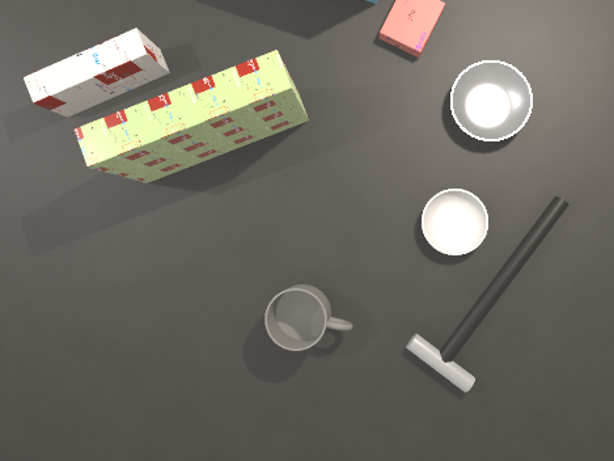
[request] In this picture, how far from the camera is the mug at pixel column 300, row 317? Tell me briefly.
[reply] About 34.6 inches from the camera.
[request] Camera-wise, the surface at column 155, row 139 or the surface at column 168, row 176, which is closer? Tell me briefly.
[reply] Going with the surface at column 155, row 139.
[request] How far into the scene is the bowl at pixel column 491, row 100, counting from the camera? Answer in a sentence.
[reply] The bowl at pixel column 491, row 100 sits about 33.5 inches away.
